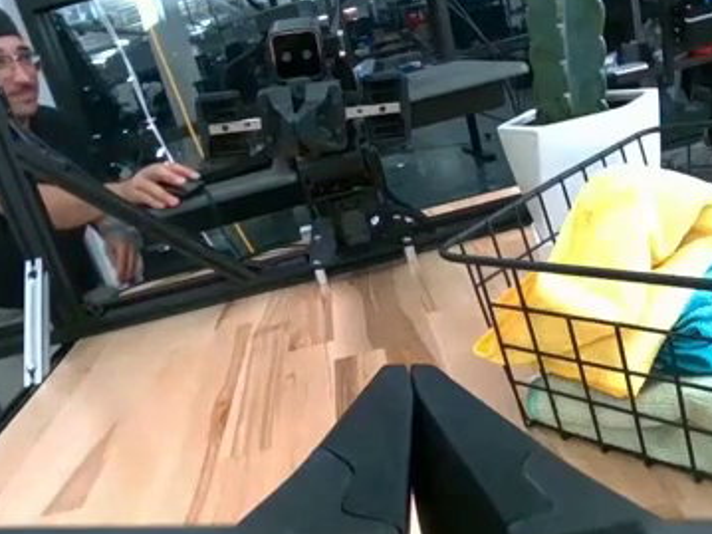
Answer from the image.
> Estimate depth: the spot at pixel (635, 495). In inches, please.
12.8 in
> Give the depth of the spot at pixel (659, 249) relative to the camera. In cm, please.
34.4 cm
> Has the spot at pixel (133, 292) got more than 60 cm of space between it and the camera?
Yes
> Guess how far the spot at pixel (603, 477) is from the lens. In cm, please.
34.2 cm
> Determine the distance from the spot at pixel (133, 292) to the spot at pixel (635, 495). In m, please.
0.656 m
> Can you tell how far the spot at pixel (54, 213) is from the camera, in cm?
75.6 cm
